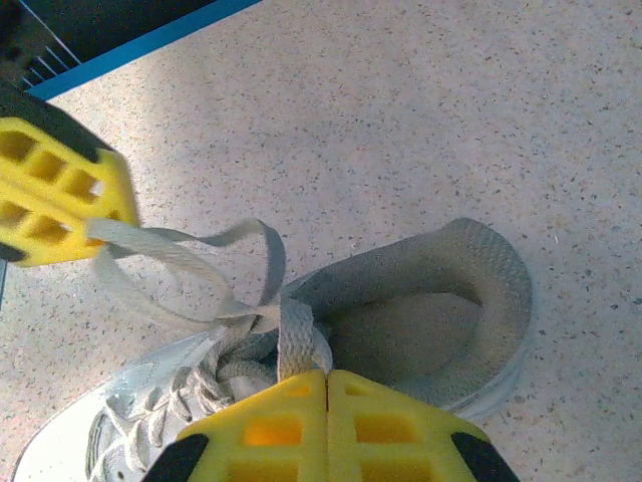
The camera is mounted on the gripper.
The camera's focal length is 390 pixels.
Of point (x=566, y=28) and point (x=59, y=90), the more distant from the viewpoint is point (x=59, y=90).
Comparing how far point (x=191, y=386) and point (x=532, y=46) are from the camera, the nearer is point (x=191, y=386).
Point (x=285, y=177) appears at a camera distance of 0.314 m.
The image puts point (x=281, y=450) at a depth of 0.059 m.
